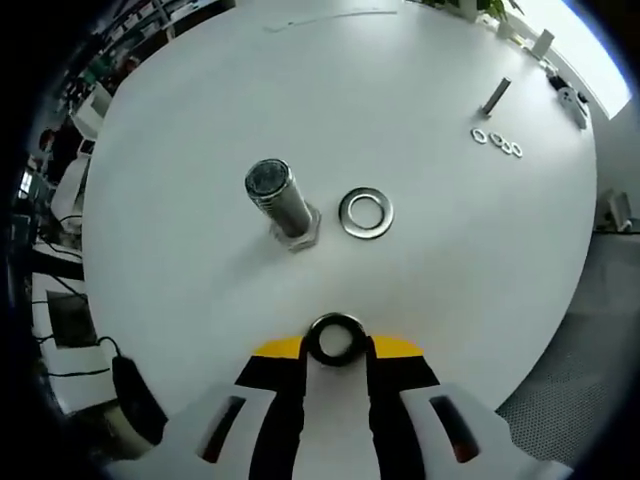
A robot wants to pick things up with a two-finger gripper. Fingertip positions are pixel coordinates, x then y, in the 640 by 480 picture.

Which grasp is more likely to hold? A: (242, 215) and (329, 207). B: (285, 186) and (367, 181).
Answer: A

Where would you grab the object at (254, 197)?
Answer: [[244, 214], [325, 212]]

